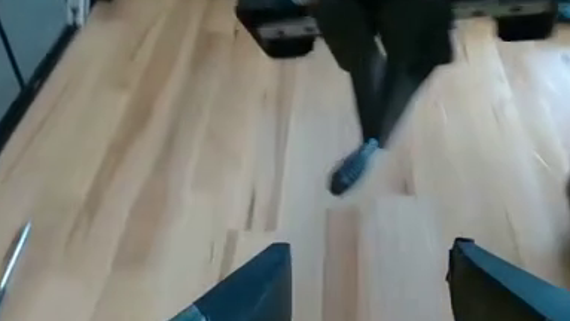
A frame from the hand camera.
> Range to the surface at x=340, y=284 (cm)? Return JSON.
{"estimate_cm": 40.0}
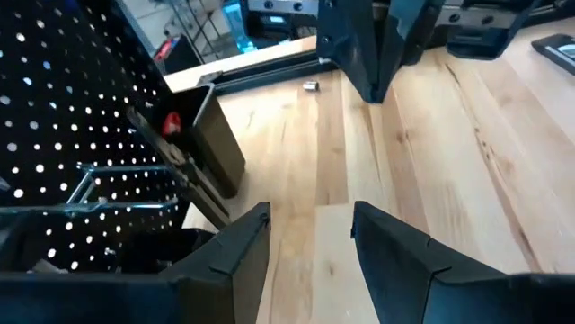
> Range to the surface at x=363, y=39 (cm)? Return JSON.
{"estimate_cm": 15.3}
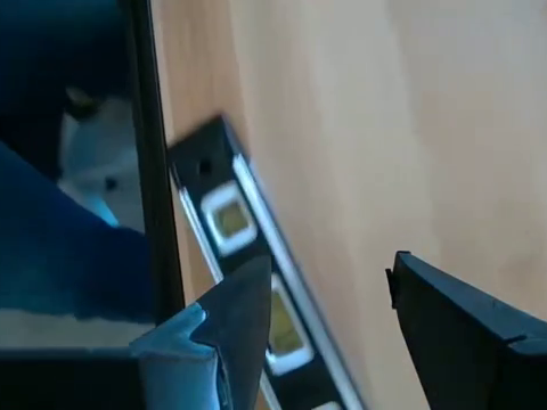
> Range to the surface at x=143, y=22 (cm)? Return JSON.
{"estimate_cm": 24.5}
